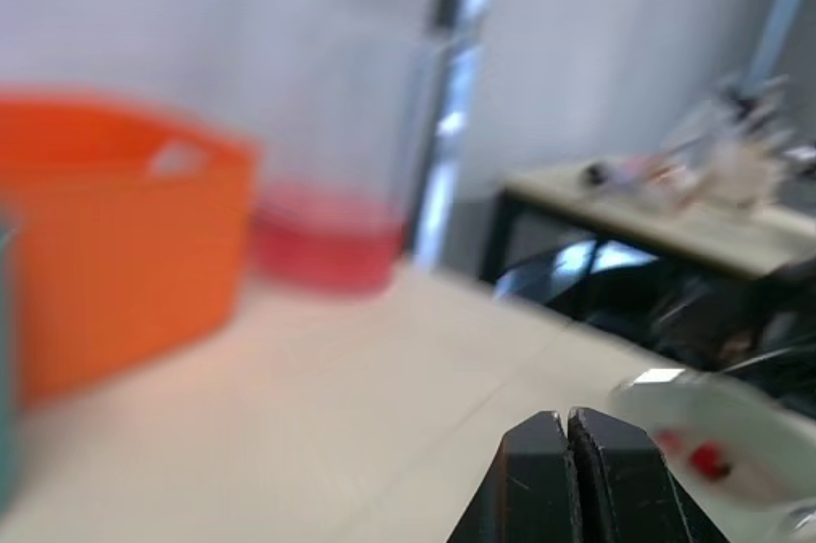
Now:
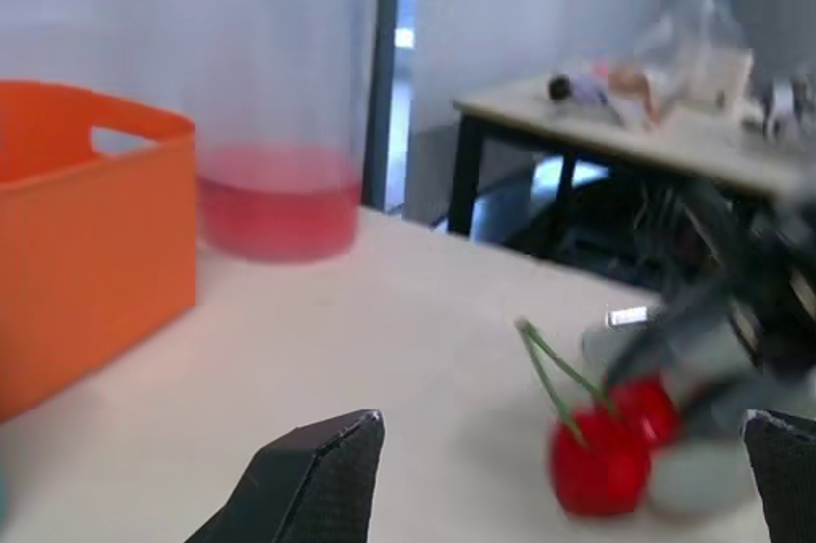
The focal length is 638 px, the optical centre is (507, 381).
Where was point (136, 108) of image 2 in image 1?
[202, 133]
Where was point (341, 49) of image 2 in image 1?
[401, 101]
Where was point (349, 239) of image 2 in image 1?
[383, 283]
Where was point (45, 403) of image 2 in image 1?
[69, 397]
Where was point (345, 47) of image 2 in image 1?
[406, 100]
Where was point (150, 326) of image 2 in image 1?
[183, 337]
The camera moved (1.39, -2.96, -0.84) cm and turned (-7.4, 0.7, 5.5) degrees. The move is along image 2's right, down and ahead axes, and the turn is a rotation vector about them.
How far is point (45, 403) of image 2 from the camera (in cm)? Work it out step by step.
Match in image 1: (69, 397)
Lens distortion: small
Corrected for the turn = (69, 397) rotated by (7.4, -0.7, -5.5) degrees = (57, 357)
Shift in y = 357 − 403 = -46 px
Pixels from centre = 357 − 381 = -24 px
Depth = (focal length × move down − pixels from centre × move ahead) / shift = (638 × (-2.96) − (-24) × (-0.84)) / (-46) = (-1888.48 − 20.16) / (-46) = -1908.64 / (-46) = 41.5 cm
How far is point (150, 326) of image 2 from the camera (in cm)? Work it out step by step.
Match in image 1: (183, 337)
Lens distortion: small
Corrected for the turn = (183, 337) rotated by (7.4, -0.7, -5.5) degrees = (162, 285)
Shift in y = 285 − 326 = -41 px
Pixels from centre = 285 − 381 = -96 px
Depth = (focal length × move down − pixels from centre × move ahead) / shift = (638 × (-2.96) − (-96) × (-0.84)) / (-41) = (-1888.48 − 80.64) / (-41) = -1969.12 / (-41) = 48.0 cm
